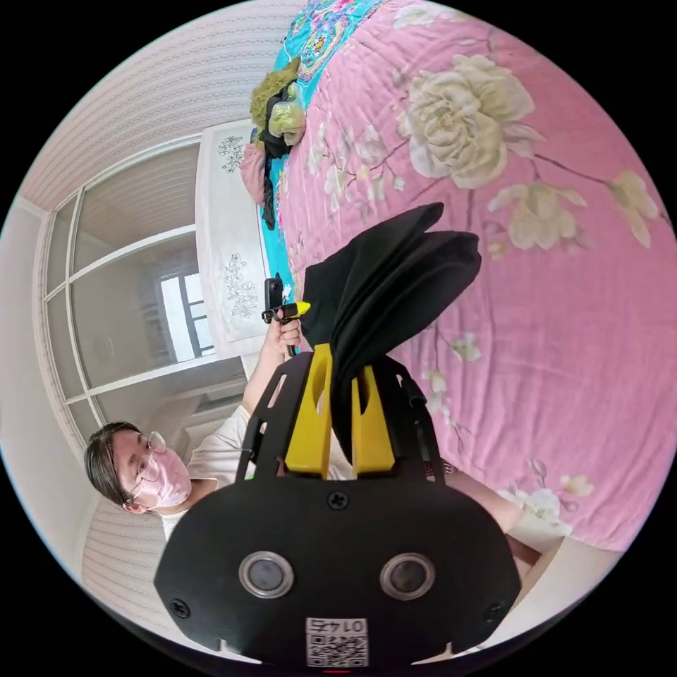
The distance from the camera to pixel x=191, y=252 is 111 centimetres.
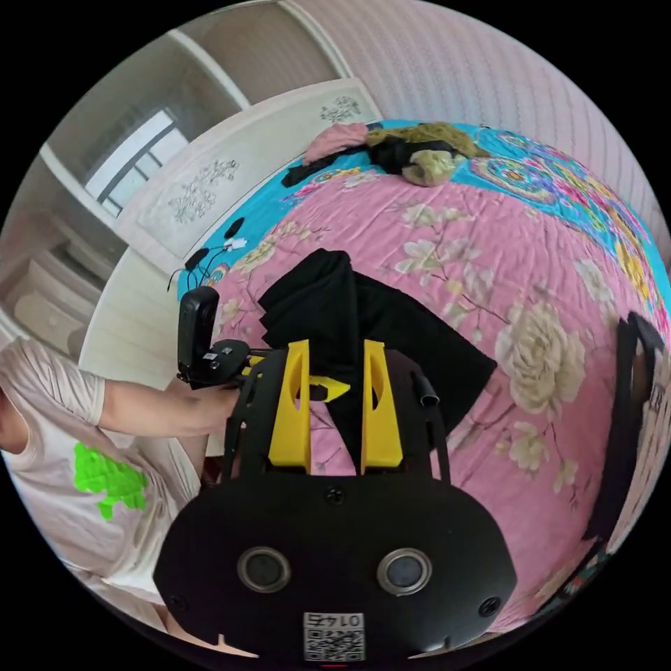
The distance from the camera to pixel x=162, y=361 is 109 centimetres.
